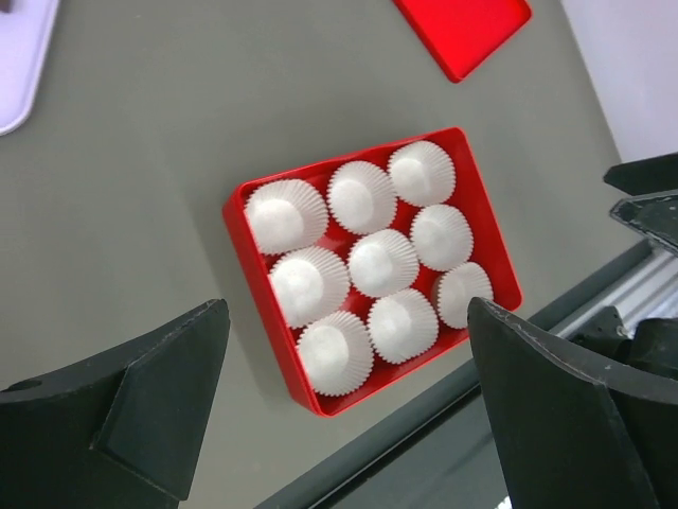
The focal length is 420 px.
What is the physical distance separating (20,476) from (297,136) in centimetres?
38.0

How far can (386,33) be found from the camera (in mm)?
474

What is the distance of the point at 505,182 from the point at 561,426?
487mm

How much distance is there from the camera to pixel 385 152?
42.1 centimetres

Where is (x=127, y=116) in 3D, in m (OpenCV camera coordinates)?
(-0.183, -0.117, 0.346)

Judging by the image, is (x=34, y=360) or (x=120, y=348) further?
(x=34, y=360)

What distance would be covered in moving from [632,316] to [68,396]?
70.3 centimetres

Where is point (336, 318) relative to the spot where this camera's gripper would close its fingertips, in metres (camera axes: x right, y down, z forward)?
(-0.008, 0.038, 0.227)

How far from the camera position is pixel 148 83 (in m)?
0.357

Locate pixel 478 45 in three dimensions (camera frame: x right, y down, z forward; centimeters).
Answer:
(17.3, -27.1, 53.0)

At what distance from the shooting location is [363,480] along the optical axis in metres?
0.397

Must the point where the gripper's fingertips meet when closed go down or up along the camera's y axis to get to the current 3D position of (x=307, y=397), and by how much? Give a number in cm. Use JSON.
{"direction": "down", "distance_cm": 9.3}

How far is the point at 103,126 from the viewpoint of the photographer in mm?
337

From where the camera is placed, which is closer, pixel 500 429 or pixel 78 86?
pixel 500 429

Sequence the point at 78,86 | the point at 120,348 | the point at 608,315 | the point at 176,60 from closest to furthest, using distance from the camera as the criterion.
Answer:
1. the point at 120,348
2. the point at 78,86
3. the point at 176,60
4. the point at 608,315

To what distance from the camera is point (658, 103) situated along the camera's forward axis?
610 mm

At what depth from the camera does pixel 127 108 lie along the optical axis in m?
0.347

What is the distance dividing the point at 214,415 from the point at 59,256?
175 mm

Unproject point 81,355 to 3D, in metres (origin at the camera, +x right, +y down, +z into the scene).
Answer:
(-0.200, 0.076, 0.311)

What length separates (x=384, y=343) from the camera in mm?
394

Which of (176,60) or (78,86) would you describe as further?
(176,60)

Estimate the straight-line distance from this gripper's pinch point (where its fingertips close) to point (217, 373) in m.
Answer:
0.049

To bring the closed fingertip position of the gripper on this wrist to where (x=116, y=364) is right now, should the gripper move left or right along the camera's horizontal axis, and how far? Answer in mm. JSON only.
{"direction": "left", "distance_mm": 49}

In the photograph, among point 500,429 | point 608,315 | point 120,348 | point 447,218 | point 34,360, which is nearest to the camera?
point 120,348

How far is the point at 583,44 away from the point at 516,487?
0.735m

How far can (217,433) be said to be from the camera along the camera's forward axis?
34.6cm

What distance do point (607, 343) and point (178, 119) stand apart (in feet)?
1.743
